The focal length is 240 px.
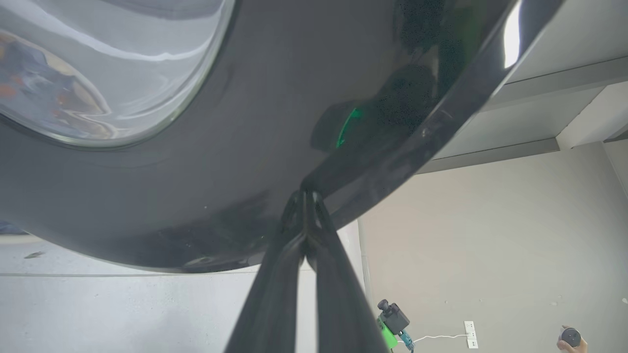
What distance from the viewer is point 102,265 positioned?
20.25 inches
